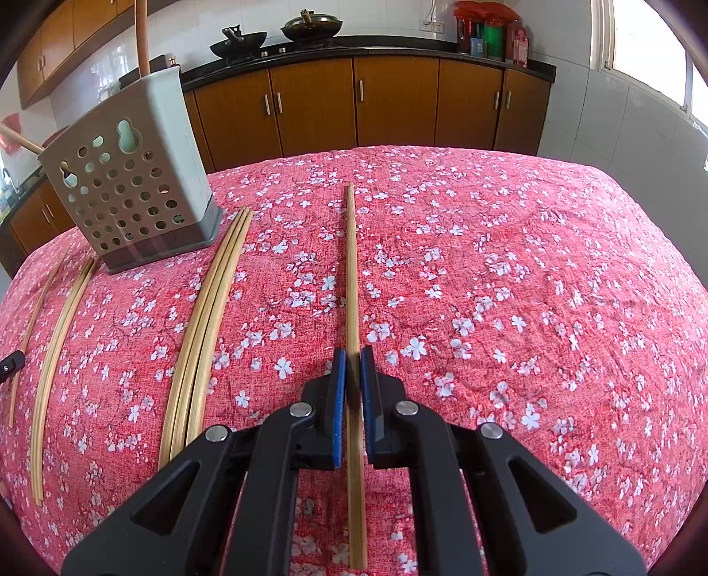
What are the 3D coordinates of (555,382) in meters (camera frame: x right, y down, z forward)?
(0.110, 0.051, 0.113)

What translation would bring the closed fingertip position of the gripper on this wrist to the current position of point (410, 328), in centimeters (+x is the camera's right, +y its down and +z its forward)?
(3.0, -1.5, 1.5)

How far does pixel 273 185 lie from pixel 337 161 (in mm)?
79

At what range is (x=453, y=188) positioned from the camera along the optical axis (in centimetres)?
24.1

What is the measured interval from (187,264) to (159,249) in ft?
0.128

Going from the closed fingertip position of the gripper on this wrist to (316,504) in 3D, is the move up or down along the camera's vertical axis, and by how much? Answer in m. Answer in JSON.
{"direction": "down", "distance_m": 0.054}

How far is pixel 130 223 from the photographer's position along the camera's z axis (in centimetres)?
16.3

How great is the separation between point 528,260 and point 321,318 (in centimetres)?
15.6

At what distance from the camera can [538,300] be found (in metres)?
0.150

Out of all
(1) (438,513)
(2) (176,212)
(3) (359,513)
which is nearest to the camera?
(1) (438,513)

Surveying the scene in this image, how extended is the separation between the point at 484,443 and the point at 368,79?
1.399 metres

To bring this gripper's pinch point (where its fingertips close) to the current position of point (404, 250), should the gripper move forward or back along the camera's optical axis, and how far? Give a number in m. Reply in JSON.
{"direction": "forward", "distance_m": 0.057}

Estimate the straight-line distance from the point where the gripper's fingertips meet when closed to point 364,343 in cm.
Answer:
1.4

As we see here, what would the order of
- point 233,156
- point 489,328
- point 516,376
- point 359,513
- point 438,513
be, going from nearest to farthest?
point 438,513, point 359,513, point 516,376, point 489,328, point 233,156

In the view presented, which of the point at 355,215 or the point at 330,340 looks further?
the point at 355,215

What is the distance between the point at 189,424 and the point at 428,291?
0.153 metres

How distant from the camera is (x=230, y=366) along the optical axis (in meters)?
0.132

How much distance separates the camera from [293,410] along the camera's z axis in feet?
0.254

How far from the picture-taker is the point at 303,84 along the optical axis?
999 mm

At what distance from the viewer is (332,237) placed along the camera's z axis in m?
0.198

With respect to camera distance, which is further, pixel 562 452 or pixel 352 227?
pixel 352 227

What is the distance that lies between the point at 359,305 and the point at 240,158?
1.410 metres

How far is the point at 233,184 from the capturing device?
26.9 centimetres

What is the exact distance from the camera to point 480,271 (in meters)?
0.169

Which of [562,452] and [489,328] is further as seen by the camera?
[489,328]

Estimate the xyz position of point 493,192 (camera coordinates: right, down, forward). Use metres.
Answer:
(0.141, -0.097, 0.240)

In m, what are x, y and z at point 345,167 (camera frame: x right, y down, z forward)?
(-0.008, -0.130, 0.276)
